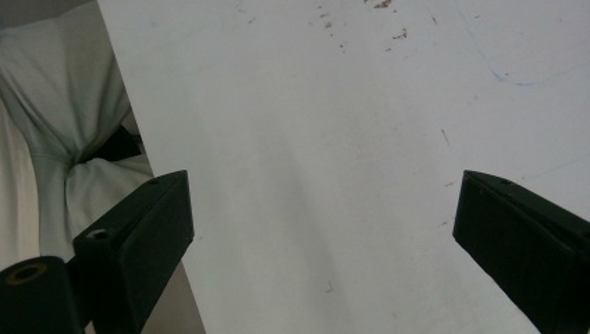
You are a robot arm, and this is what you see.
### Point (x=391, y=78) vs point (x=52, y=217): is the first one nearer the camera? (yes/no)
yes

### Who's closer to the camera, point (x=49, y=117) or point (x=322, y=191)?
point (x=322, y=191)

### Between point (x=52, y=217) and point (x=391, y=78), how far is it? In inches, please.
15.4 in

### Tell me how far into the scene point (x=267, y=22) sits, measured from the camera. In inches, please.
10.5 in

